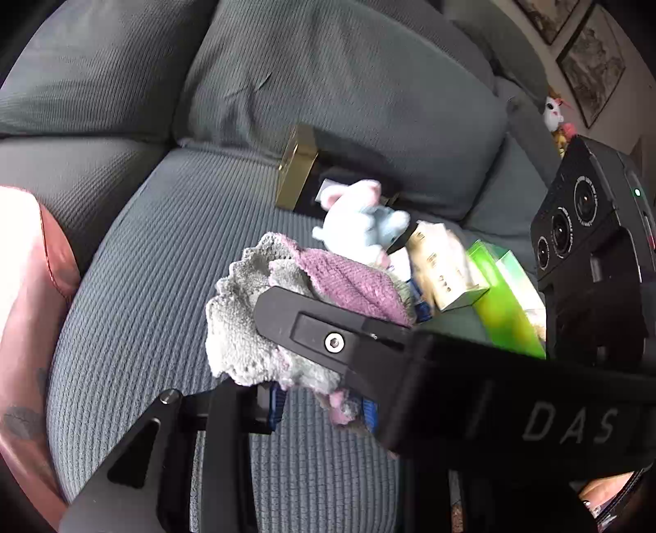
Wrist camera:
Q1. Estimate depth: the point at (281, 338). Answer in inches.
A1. 3.0 in

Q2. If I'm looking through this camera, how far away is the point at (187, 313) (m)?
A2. 0.185 m

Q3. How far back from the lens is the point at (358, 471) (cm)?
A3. 15.2 cm

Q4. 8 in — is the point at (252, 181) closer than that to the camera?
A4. Nope

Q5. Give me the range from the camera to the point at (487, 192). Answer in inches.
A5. 23.2 in

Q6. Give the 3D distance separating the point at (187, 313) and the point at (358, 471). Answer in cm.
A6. 19.2 cm

